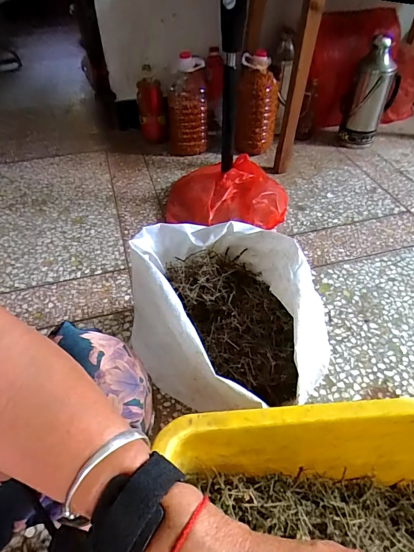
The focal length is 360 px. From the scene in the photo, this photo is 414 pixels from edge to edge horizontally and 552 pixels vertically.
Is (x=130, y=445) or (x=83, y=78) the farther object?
(x=83, y=78)

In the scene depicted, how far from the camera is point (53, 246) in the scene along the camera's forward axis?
1111 mm

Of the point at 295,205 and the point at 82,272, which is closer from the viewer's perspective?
the point at 82,272

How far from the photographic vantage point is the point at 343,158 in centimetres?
132.4

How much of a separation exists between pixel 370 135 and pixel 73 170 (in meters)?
1.171

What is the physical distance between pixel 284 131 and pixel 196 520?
1.113m

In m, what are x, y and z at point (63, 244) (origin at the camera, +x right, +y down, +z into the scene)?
(-0.453, -0.100, 1.120)

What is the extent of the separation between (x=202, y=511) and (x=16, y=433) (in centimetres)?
12.5

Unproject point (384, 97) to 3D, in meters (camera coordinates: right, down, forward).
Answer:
(0.612, -0.615, 1.226)

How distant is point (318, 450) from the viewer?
14.80 inches

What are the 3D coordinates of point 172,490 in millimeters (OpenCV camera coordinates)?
(-20, 122, 203)

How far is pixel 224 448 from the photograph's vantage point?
1.194 feet

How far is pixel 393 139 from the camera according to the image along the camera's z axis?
4.515 feet

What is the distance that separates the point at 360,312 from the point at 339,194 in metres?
0.476

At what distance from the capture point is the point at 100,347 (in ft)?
1.021

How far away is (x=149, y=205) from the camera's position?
1.224 metres

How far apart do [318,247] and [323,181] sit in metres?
0.307

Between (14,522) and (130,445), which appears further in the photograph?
(14,522)

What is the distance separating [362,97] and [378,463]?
1.203 meters

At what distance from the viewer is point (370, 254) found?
101.1 cm

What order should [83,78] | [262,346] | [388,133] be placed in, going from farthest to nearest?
[83,78] → [388,133] → [262,346]

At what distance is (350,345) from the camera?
32.40 inches

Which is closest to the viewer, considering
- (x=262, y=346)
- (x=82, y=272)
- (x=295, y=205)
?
(x=262, y=346)
